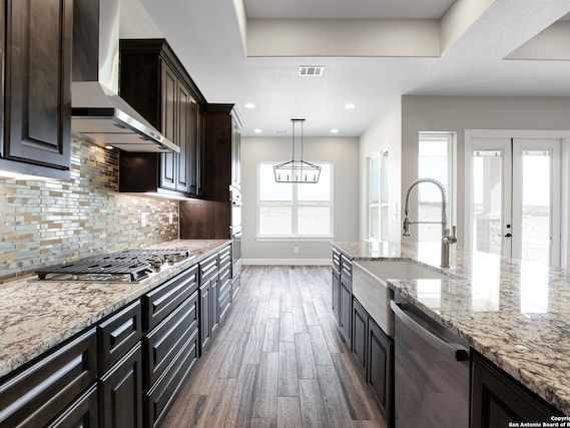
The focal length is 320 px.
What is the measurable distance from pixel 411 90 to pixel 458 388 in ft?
13.3

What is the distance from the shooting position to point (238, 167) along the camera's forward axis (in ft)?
16.0

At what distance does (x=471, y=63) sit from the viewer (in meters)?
3.49

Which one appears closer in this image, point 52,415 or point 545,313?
point 52,415

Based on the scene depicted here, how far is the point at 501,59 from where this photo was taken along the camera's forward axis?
135 inches

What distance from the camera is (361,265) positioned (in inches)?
99.2

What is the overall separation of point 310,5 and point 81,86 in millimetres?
2399

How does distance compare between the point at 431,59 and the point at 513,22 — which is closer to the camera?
the point at 513,22

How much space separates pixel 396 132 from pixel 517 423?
4351 millimetres

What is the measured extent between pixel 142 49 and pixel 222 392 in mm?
2692

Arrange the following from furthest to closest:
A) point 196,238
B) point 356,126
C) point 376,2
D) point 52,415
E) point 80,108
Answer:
point 356,126
point 196,238
point 376,2
point 80,108
point 52,415

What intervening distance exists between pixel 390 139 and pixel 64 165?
4519 millimetres

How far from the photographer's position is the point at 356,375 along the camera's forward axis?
95.7 inches

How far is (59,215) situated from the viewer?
1.83m

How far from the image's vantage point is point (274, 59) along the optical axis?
332 cm

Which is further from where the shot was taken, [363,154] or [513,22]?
[363,154]

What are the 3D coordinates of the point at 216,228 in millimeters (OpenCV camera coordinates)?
(-885, 181, 4049)

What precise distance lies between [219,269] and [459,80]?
3.62 metres

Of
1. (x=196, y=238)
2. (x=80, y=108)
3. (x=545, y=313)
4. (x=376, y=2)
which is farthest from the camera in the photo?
(x=196, y=238)

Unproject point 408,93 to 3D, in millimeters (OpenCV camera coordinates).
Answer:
(1660, -1626, 4345)

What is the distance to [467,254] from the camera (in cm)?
255

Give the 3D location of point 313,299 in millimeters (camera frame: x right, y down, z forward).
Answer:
(386, 1191, 4438)

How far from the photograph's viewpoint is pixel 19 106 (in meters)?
1.05
